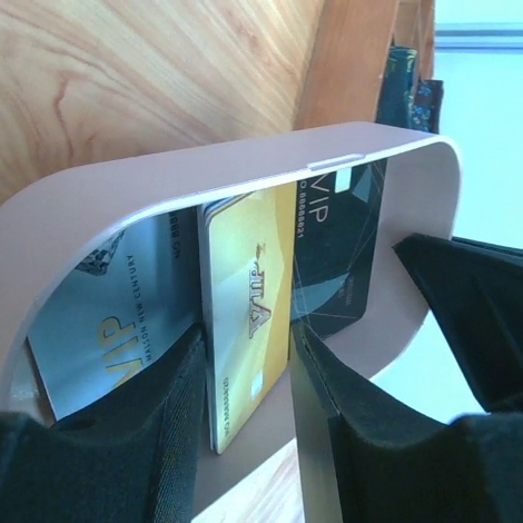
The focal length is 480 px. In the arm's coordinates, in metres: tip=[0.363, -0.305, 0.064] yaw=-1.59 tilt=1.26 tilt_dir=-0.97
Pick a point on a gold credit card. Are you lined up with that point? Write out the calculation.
Gold credit card: at (248, 223)
Going straight down, the gripper lands at: (239, 329)
Error right in the image ≈ 0.000 m
Error up in the image ≈ 0.033 m
Image right, in the arm's axes = (cos(yaw), sin(yaw)) = (cos(-1.59), sin(-1.59)) = (-0.019, -1.000)
Image up, in the arm's axes = (-sin(yaw), cos(yaw)) = (1.000, -0.019)
Move = error right × image right + error up × image up = 0.000 × (-0.019, -1.000) + 0.033 × (1.000, -0.019) = (0.033, -0.001) m
Goal = tip + move = (0.363, -0.305) + (0.033, -0.001) = (0.396, -0.306) m
Length of the move = √(0.033² + (-0.001)²) = 0.033 m
Lined up (within 0.02 m)? 0.033 ≥ 0.02, so no
